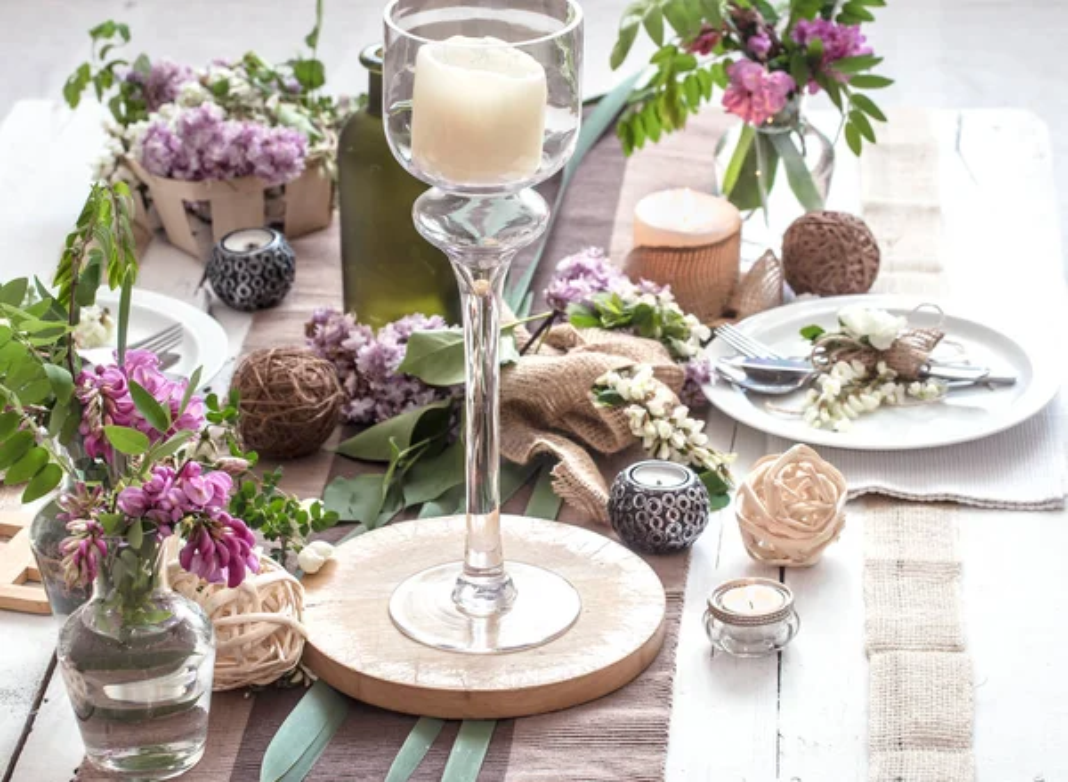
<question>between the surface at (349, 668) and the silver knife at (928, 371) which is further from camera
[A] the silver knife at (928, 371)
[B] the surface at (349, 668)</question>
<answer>A</answer>
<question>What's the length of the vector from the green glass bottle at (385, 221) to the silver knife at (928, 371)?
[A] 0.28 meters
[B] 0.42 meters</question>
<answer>B</answer>
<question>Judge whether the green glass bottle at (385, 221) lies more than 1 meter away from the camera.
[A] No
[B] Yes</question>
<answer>B</answer>
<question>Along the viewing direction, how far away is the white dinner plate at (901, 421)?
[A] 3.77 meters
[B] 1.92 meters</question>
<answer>B</answer>
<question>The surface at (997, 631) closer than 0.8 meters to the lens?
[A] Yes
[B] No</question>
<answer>B</answer>
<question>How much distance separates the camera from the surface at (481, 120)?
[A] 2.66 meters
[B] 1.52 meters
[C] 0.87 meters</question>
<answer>B</answer>
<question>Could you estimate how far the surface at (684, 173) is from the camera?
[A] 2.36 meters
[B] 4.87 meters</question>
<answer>A</answer>
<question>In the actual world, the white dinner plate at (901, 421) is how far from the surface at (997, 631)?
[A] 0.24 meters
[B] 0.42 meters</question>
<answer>A</answer>
